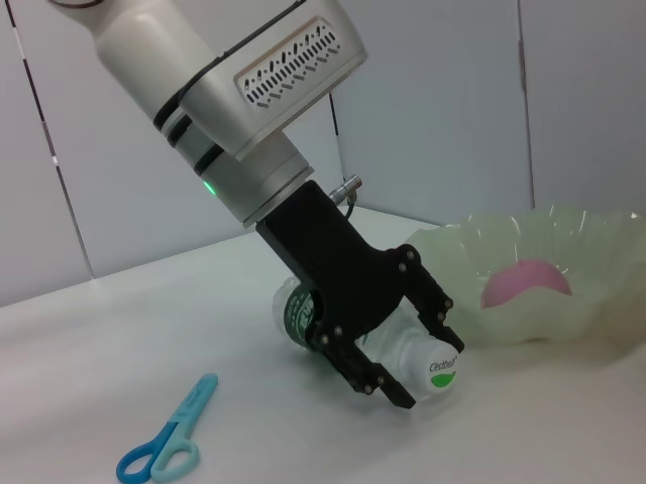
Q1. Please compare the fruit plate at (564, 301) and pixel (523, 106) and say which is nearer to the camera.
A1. the fruit plate at (564, 301)

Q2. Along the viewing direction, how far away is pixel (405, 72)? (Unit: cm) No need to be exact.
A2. roughly 75cm

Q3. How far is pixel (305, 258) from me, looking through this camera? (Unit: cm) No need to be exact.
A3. roughly 35cm

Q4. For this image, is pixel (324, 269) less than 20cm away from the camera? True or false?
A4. false

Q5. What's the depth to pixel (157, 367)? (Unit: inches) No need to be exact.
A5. roughly 21in

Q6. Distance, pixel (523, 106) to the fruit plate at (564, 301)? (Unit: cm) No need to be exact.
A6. roughly 27cm

